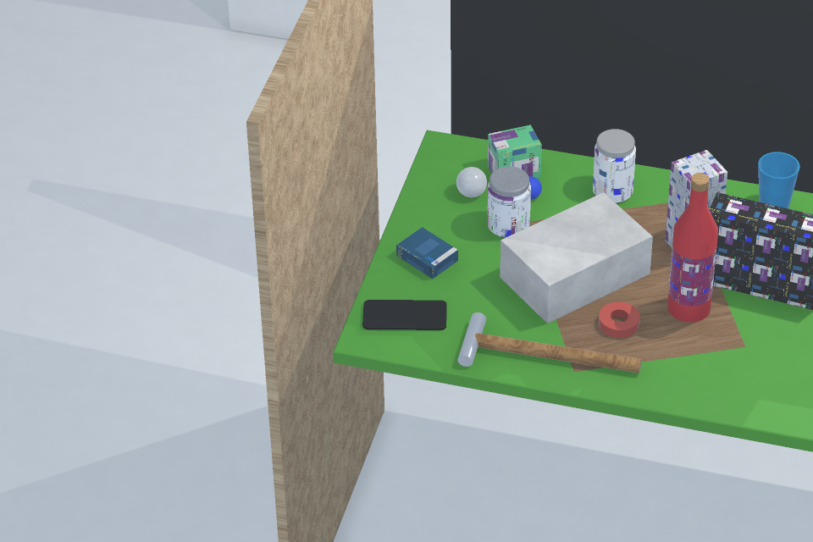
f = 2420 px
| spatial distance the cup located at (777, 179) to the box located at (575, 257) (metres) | 0.42 |
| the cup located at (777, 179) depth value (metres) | 4.38 |
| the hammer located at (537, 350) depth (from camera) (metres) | 4.19 |
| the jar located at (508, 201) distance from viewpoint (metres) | 4.36 |
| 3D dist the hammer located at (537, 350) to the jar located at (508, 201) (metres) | 0.32 |
